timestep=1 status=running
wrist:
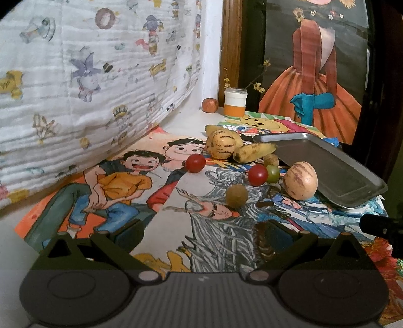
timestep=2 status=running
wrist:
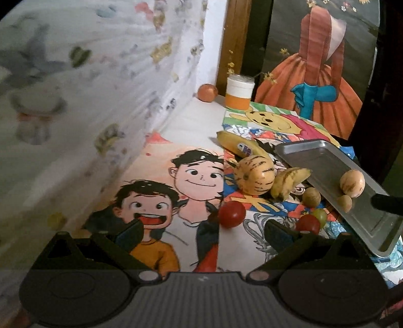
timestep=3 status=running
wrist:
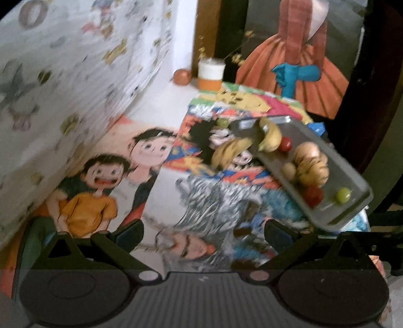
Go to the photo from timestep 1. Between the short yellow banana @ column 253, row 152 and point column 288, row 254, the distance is 27.7 centimetres.
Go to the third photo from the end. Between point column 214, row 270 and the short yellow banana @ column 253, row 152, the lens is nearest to point column 214, row 270.
